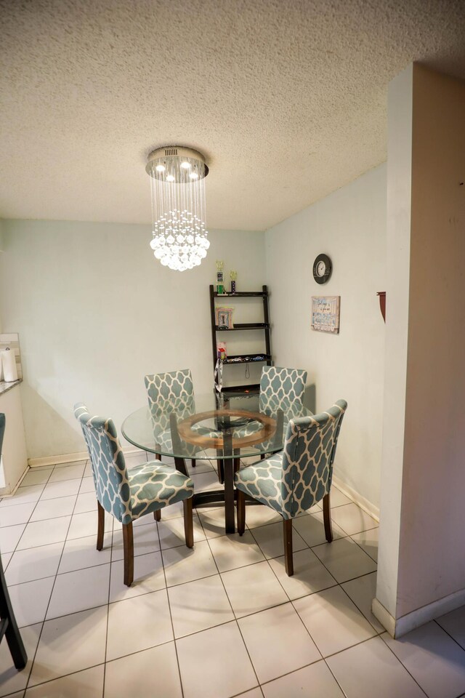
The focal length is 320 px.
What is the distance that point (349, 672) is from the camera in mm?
1353

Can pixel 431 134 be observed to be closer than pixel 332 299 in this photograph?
Yes

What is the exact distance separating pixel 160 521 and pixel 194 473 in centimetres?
68

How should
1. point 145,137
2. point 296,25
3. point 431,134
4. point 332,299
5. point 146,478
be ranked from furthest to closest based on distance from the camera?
point 332,299, point 146,478, point 145,137, point 431,134, point 296,25

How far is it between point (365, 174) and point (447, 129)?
1024mm

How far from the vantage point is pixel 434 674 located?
4.39 feet

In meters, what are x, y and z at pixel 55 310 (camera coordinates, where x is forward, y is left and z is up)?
(3.21, 1.80, 0.39)

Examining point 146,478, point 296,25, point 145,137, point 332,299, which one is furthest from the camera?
point 332,299

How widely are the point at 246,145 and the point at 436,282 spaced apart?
126 cm

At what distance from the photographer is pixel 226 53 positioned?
1137 mm

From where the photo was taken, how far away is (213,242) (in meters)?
3.61

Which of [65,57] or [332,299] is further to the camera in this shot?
[332,299]

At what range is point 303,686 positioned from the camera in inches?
51.4

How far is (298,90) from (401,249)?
31.8 inches

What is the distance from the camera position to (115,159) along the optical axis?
191cm

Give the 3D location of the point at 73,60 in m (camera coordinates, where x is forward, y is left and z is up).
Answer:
(1.14, 0.58, 1.04)

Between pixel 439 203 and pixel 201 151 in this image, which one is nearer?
pixel 439 203

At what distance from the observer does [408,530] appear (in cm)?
144

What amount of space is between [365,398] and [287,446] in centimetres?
107

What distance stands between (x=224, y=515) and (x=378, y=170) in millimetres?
2723

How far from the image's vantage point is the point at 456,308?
139cm

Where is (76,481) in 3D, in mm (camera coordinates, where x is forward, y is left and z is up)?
(2992, 1475, -1255)

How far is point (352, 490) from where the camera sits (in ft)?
8.67
